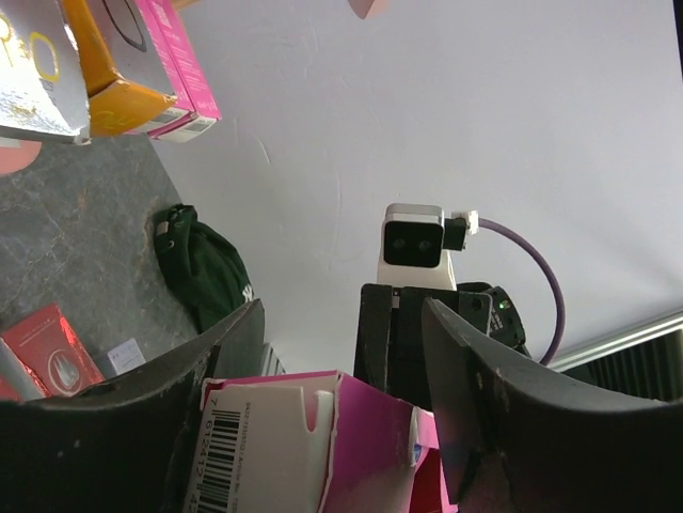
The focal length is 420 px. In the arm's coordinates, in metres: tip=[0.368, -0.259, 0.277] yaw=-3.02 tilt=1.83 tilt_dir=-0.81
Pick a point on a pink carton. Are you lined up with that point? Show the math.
Pink carton: pixel (186, 128)
Going straight down, the gripper lands: left of the image
Gap right in the image ~ -0.101 m (as if seen from straight overhead; perspective puts the point's pixel right of the landing spot)
Gap up in the image ~ 0.095 m
Image right, in the arm's axes = (cos(yaw), sin(yaw)) = (cos(-3.02), sin(-3.02)) = (-0.993, -0.121)
Image up, in the arm's axes = (-sin(yaw), cos(yaw)) = (0.121, -0.993)
Move = gap right * image right + gap up * image up = -0.101 * (-0.993, -0.121) + 0.095 * (0.121, -0.993) = (0.112, -0.082) m
Target = tip + move = (0.368, -0.259) + (0.112, -0.082) = (0.480, -0.341) m
Length of the move = sqrt(0.112**2 + (-0.082)**2) = 0.139 m
Lined up (within 0.02 m)? 0.139 >= 0.02, so no
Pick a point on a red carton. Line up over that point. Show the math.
Red carton: pixel (44, 344)
Going straight down, the gripper lands: left of the image
Gap right in the image ~ -0.024 m (as if seen from straight overhead; perspective puts the point's pixel right of the landing spot)
Gap up in the image ~ 0.133 m
Image right, in the arm's axes = (cos(yaw), sin(yaw)) = (cos(-3.02), sin(-3.02)) = (-0.993, -0.121)
Image up, in the arm's axes = (-sin(yaw), cos(yaw)) = (0.121, -0.993)
Move = gap right * image right + gap up * image up = -0.024 * (-0.993, -0.121) + 0.133 * (0.121, -0.993) = (0.040, -0.129) m
Target = tip + move = (0.368, -0.259) + (0.040, -0.129) = (0.408, -0.388) m
Length of the move = sqrt(0.040**2 + (-0.129)**2) = 0.135 m
Lined up before moving (within 0.02 m)? 0.135 >= 0.02, so no
